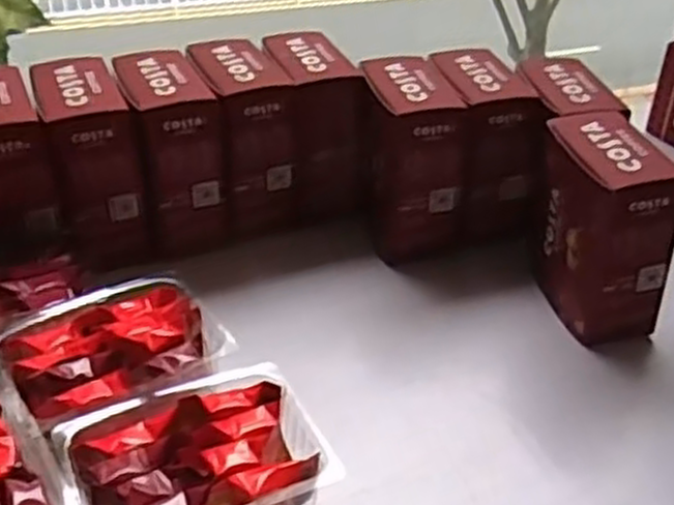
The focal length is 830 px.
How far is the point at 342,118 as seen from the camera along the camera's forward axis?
596 millimetres

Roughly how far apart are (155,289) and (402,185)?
18.1 centimetres

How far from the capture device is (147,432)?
16.46 inches

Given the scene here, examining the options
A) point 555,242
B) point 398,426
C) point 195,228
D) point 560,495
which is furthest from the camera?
point 195,228

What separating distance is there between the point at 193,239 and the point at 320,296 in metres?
0.10

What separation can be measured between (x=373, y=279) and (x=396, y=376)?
101 mm

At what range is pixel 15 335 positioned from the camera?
47.0 cm

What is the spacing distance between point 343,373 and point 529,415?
0.404 ft

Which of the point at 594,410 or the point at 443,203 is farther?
the point at 443,203

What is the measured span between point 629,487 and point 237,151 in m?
0.33

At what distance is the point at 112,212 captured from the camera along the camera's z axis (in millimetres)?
564

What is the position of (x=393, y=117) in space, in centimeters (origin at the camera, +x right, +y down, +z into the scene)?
(3.7, -8.9, 54.3)

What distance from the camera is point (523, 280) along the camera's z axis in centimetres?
60.1

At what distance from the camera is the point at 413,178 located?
0.57m

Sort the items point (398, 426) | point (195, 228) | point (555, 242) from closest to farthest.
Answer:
point (398, 426) → point (555, 242) → point (195, 228)

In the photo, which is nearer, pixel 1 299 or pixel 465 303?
pixel 1 299

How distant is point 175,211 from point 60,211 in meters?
0.08

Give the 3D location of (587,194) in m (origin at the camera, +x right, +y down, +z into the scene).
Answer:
(0.150, -0.035, 0.492)

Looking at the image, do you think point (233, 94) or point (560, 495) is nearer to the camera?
point (560, 495)

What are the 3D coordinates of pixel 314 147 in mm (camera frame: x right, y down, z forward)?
(-16, -76, 602)

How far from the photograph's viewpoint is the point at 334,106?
1.936ft

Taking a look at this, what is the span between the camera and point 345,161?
61.4 cm

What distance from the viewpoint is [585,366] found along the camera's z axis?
0.53 meters
